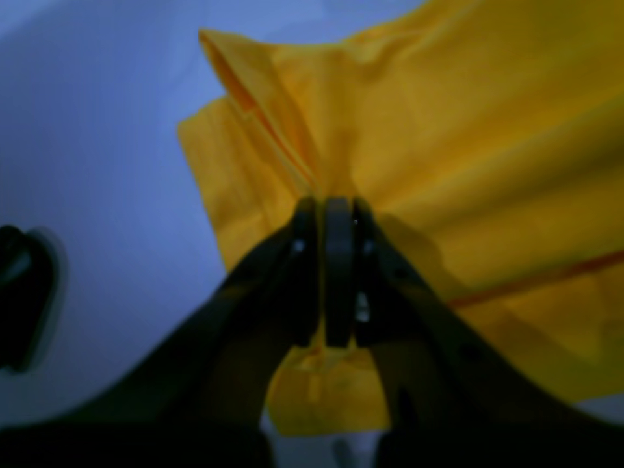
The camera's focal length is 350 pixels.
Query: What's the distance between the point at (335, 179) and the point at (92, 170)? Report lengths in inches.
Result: About 7.8 in.
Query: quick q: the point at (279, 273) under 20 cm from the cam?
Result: Yep.
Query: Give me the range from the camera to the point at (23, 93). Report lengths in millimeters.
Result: About 309 mm.
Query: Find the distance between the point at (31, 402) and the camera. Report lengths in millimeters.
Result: About 295 mm.
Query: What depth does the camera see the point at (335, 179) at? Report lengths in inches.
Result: About 5.4 in.
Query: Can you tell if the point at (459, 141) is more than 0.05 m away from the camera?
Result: Yep.
